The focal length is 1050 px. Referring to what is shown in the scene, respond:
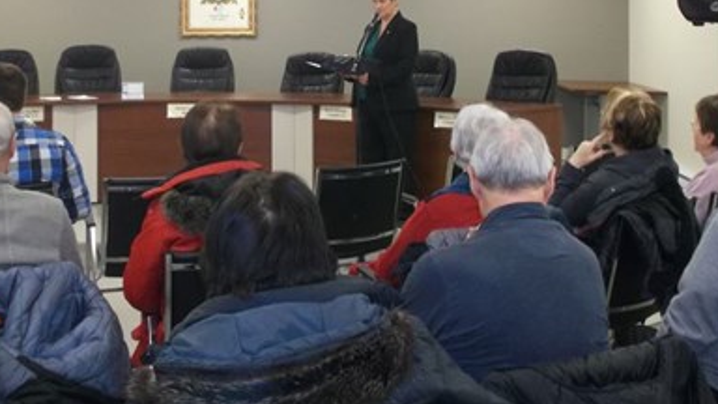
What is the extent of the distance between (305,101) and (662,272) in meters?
4.52

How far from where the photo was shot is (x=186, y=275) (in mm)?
2807

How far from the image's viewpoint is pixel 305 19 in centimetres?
1013

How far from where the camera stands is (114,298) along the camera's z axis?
5.35 meters

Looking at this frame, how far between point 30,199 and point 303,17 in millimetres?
7807

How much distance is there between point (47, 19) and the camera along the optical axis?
10.2 m

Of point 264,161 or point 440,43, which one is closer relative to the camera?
point 264,161

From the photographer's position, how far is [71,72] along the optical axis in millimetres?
8279

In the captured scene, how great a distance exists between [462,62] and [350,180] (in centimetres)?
619

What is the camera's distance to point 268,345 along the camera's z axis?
4.81 feet

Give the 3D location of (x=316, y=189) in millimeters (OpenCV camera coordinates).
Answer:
(-167, -49, 4152)

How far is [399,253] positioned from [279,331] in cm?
136

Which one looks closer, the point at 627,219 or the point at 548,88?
the point at 627,219

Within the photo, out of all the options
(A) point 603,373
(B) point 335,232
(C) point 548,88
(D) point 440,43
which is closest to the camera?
(A) point 603,373

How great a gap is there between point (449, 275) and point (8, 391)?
91 cm

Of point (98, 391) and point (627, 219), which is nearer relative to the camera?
point (98, 391)

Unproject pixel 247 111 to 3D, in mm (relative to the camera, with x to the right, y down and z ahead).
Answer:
(-794, -648, 7445)

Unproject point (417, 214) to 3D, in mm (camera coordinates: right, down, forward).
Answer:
(160, 33, 2846)

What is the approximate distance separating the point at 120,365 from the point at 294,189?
73 cm

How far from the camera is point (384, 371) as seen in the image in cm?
146

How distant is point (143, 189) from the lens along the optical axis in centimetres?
390

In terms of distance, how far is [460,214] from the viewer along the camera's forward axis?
2833 mm

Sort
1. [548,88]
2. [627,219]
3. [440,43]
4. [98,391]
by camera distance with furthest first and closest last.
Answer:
[440,43]
[548,88]
[627,219]
[98,391]
